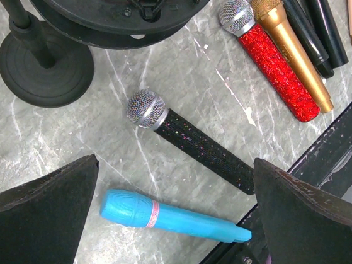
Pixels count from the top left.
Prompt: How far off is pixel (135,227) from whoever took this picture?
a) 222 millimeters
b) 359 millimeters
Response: b) 359 millimeters

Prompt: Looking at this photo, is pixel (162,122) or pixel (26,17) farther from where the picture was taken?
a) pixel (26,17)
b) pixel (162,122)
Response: b) pixel (162,122)

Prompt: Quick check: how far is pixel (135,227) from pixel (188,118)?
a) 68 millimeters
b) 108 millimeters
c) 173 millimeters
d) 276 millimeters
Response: c) 173 millimeters

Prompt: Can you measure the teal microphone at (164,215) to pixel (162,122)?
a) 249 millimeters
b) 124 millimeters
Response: b) 124 millimeters

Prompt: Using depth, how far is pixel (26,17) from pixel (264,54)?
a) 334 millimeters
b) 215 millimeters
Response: a) 334 millimeters

